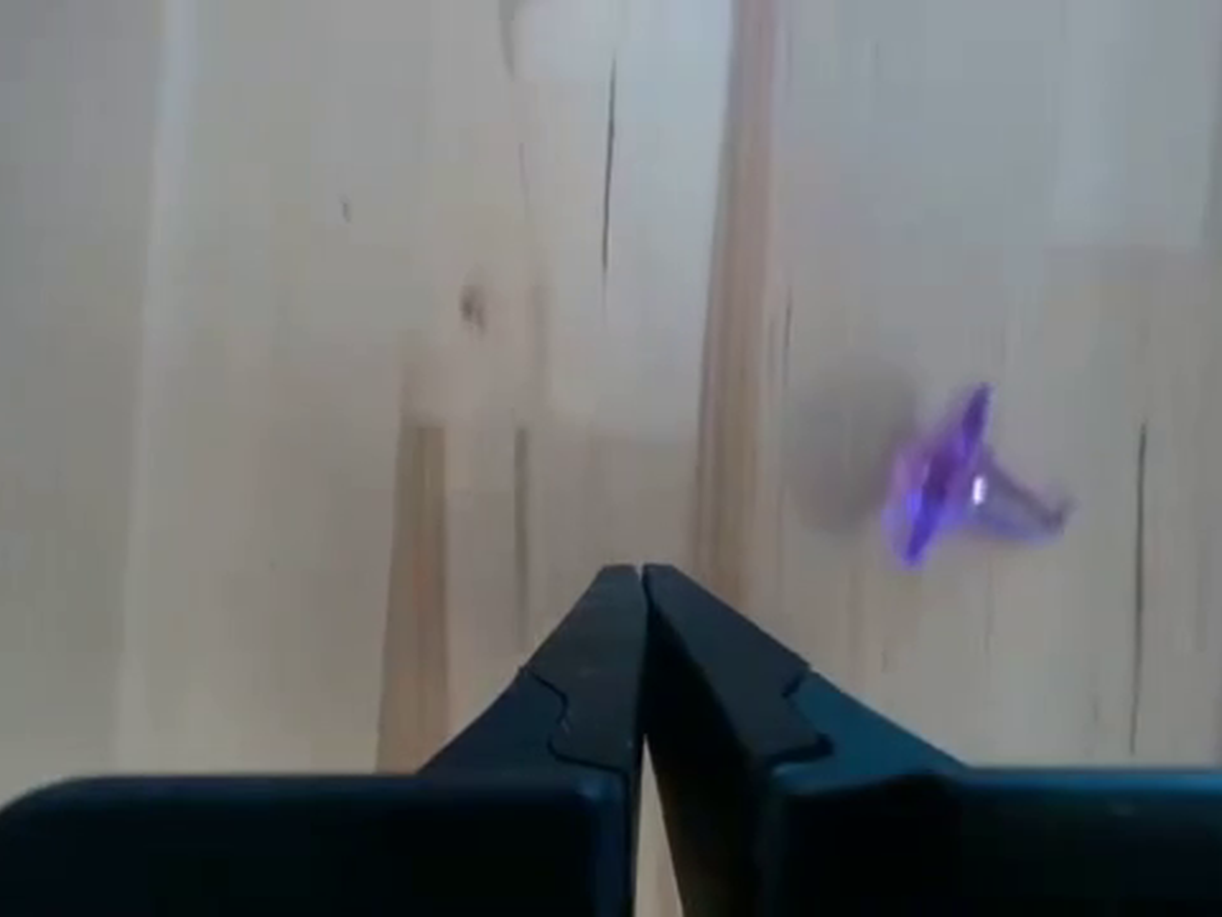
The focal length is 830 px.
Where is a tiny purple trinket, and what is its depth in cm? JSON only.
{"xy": [953, 492], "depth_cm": 11.2}
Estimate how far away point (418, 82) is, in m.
0.123
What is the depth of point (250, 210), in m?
0.127
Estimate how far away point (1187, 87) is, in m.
0.107
